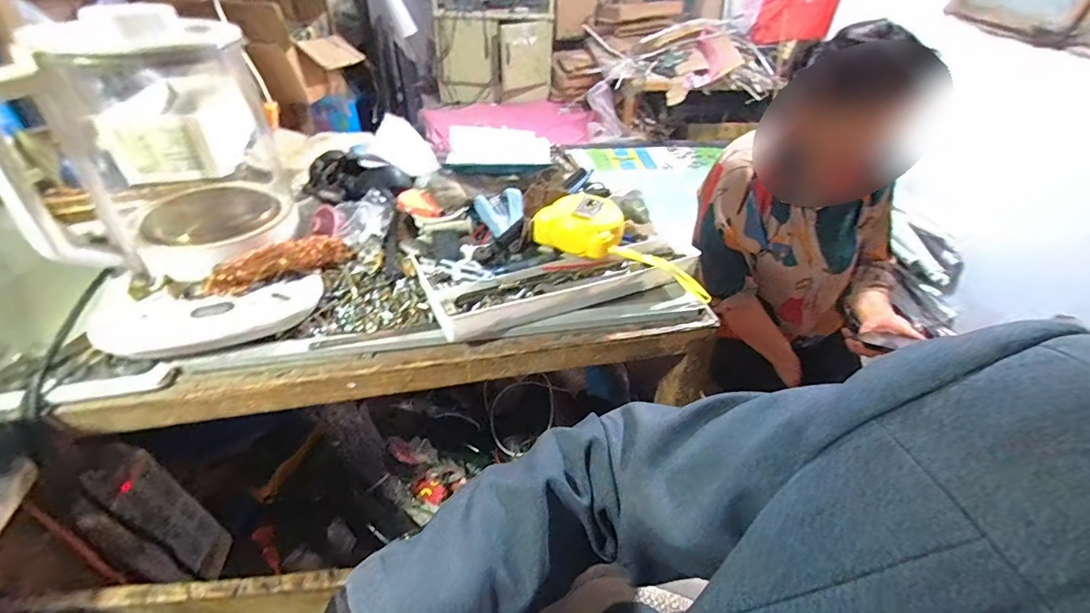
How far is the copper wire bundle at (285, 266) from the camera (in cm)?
43.4
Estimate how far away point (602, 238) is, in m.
0.453
